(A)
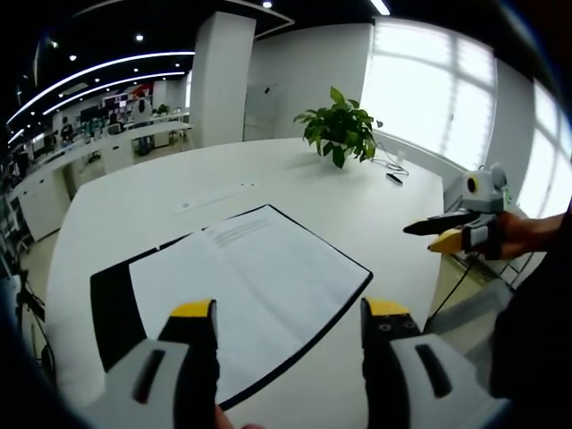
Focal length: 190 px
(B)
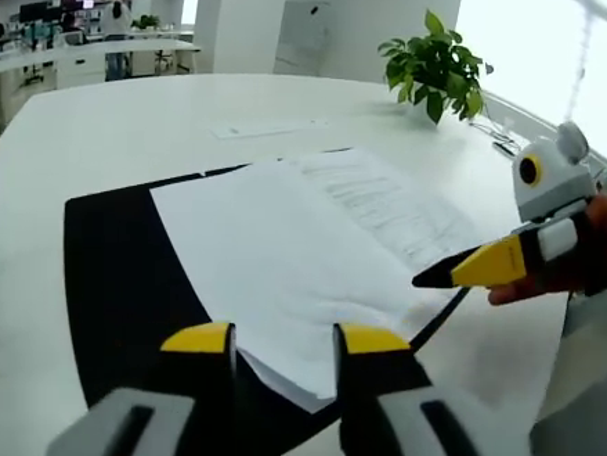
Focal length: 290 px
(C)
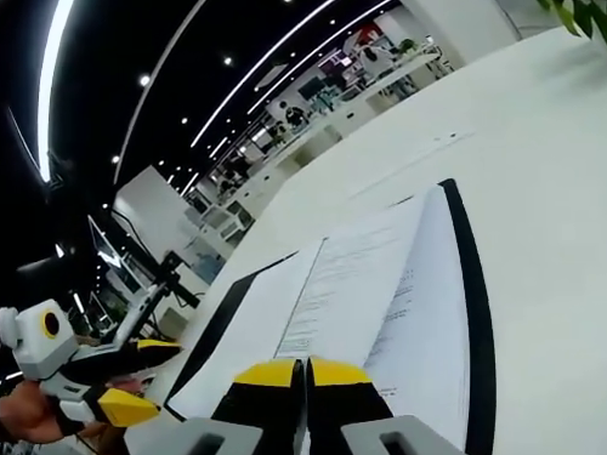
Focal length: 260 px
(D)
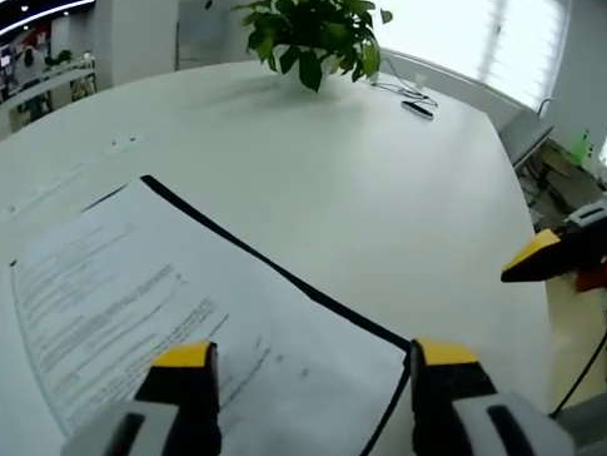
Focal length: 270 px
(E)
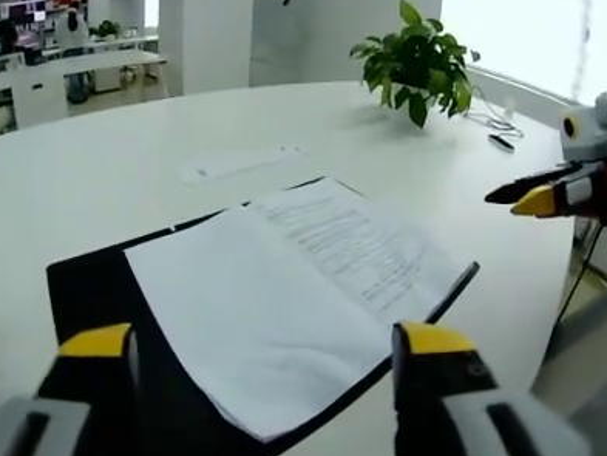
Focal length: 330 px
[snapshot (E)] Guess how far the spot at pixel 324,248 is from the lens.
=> roughly 0.418 m
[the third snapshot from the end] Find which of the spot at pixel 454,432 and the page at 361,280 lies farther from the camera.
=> the page at 361,280
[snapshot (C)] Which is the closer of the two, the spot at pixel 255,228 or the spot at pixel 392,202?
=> the spot at pixel 392,202
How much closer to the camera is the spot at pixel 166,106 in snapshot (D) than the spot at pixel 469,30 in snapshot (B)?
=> 1.295 m
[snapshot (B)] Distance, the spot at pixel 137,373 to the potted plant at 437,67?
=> roughly 0.998 m
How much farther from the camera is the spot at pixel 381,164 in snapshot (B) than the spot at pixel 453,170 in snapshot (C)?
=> 0.205 m
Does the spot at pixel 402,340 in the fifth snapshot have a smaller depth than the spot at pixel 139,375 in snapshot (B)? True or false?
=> true
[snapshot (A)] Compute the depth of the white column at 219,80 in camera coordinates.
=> roughly 2.056 m
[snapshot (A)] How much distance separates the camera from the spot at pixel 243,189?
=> roughly 0.570 m
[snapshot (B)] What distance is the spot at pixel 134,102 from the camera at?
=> roughly 0.571 m
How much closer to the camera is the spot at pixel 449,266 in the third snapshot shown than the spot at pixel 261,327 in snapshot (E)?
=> 0.138 m
